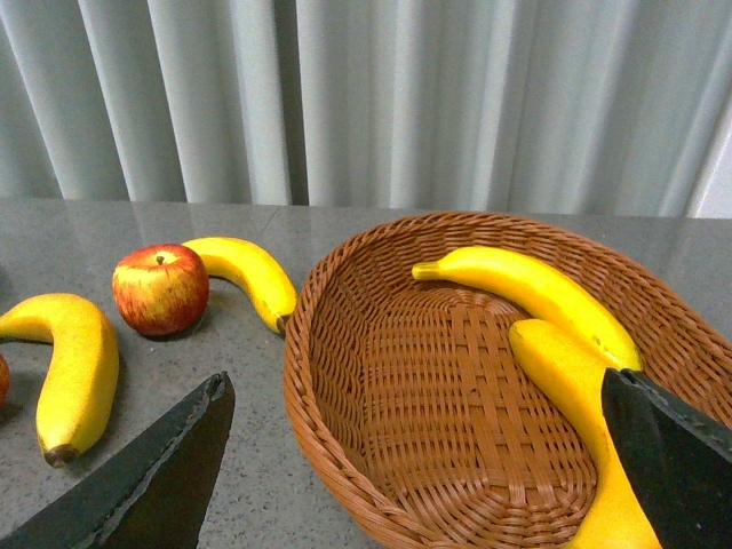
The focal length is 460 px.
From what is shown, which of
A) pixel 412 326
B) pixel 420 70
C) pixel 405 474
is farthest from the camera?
pixel 420 70

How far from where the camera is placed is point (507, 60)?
542 mm

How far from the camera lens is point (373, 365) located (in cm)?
32.8

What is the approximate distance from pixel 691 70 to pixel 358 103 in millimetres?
407

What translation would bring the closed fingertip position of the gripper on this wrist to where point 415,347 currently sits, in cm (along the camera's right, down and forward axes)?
(2.9, 2.8, 24.6)

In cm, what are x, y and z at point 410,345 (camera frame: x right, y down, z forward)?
(3.3, 5.0, 34.8)

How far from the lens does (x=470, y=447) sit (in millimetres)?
268

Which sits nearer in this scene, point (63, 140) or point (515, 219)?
point (515, 219)

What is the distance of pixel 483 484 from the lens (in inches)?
9.75

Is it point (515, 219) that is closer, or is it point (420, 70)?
point (515, 219)

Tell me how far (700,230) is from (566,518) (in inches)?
20.02

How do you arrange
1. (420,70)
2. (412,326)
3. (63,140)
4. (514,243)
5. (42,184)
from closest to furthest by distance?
(412,326)
(514,243)
(420,70)
(63,140)
(42,184)

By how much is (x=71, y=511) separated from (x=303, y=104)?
0.57 metres

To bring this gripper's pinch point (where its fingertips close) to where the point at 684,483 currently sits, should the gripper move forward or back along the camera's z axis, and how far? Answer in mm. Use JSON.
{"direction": "back", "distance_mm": 22}

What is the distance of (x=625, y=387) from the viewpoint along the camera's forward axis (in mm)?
94

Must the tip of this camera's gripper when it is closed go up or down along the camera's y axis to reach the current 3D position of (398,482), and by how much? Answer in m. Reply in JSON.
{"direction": "down", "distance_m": 0.088}

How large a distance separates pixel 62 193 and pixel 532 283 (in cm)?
67.8

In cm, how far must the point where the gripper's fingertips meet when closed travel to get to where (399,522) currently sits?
9.7

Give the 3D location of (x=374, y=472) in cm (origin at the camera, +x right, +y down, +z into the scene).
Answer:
(0.4, 10.7, 25.2)

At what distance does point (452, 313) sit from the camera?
0.38 meters

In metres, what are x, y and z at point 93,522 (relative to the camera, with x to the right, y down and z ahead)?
(-0.037, 0.033, 0.061)

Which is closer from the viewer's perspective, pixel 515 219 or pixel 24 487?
pixel 24 487

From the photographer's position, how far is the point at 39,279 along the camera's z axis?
1.488ft

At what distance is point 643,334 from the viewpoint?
0.32 metres

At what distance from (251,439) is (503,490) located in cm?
15.2

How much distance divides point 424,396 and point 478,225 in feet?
0.60

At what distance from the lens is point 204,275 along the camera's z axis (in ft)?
1.25
